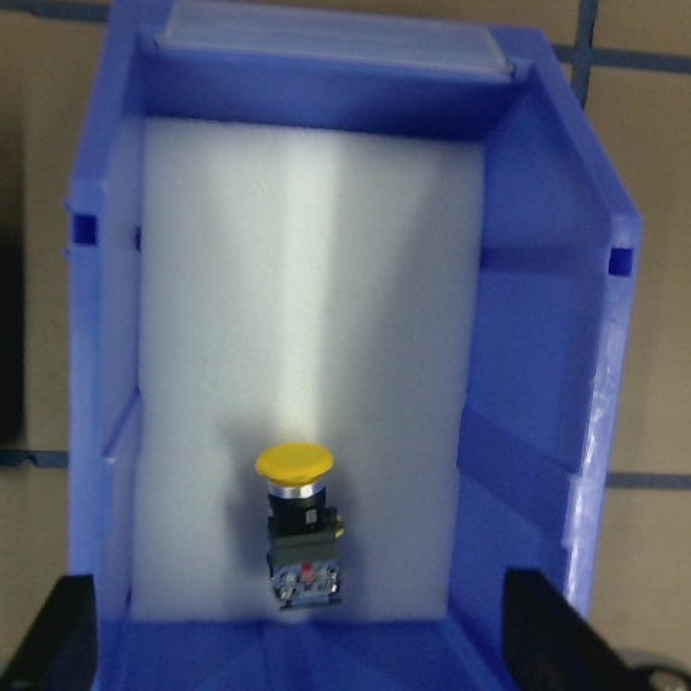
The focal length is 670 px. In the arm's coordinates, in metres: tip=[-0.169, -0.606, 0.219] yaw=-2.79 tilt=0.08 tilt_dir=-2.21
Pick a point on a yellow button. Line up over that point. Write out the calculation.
Yellow button: at (290, 464)
Where the gripper would land: (246, 430)
Gap right in the image: about 0.021 m
Gap up in the image: about -0.015 m
Image right, in the arm's axes = (cos(yaw), sin(yaw)) = (cos(-2.79), sin(-2.79)) = (-0.939, -0.344)
Image up, in the arm's axes = (-sin(yaw), cos(yaw)) = (0.344, -0.939)
Move = gap right * image right + gap up * image up = 0.021 * (-0.939, -0.344) + (-0.015) * (0.344, -0.939) = (-0.025, 0.007) m
New position = tip + move = (-0.169, -0.606) + (-0.025, 0.007) = (-0.194, -0.599) m
Distance to move = sqrt((-0.025)^2 + 0.007^2) = 0.026 m
Lined up before moving (within 0.02 m)? 0.026 >= 0.02, so no
